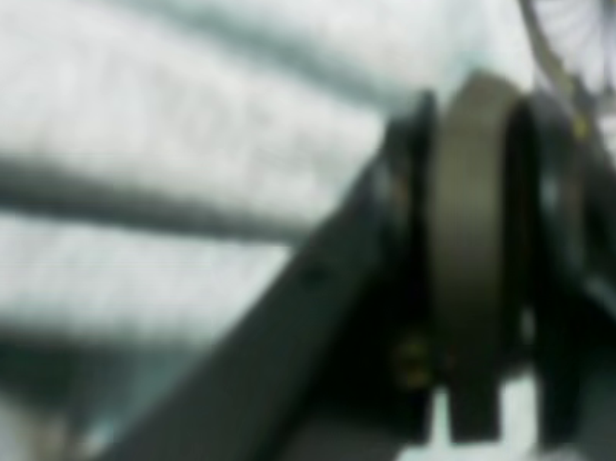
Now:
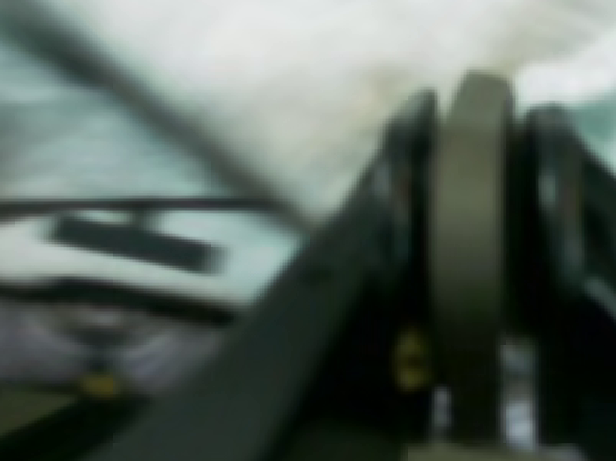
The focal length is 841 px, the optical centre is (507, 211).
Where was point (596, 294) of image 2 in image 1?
on the gripper
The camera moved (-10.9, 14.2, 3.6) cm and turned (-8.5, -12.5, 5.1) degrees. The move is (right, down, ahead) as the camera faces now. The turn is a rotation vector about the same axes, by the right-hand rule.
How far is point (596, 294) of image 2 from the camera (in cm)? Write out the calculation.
Match in image 1: it moves with the camera, so can't triangulate
Estimated depth ≈ 8.7 cm
